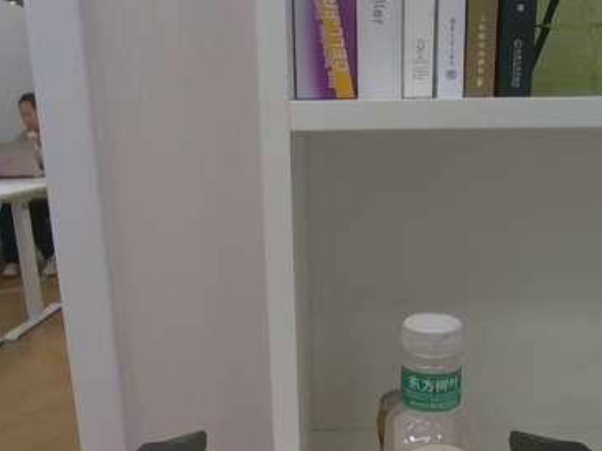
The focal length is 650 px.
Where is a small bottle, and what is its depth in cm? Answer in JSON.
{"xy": [427, 435], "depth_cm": 43.1}
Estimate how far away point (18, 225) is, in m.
3.19
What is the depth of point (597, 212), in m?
0.65
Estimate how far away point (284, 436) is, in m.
0.45
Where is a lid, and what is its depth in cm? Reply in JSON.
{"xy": [427, 334], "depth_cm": 42.2}
